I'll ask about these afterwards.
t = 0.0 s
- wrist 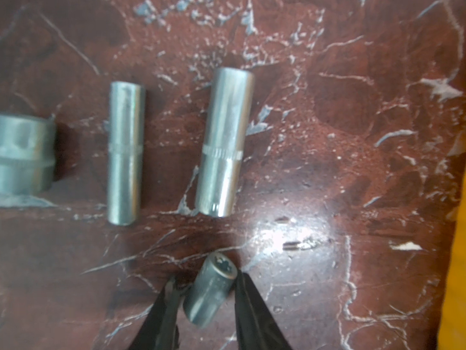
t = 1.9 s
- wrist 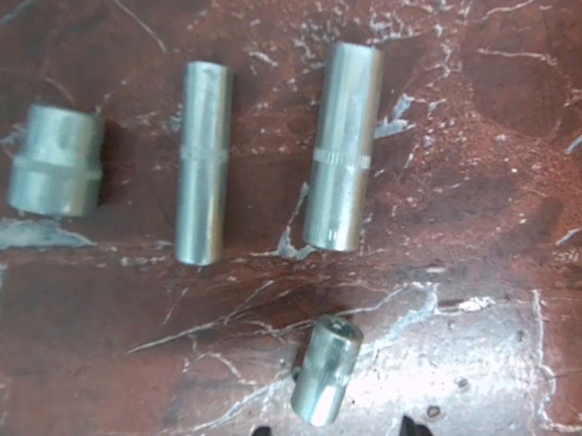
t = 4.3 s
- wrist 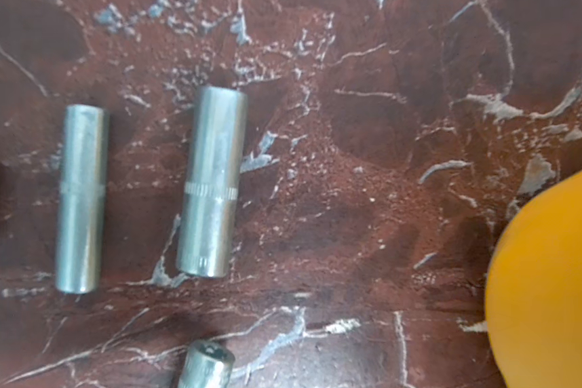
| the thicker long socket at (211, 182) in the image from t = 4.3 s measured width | 15 millimeters |
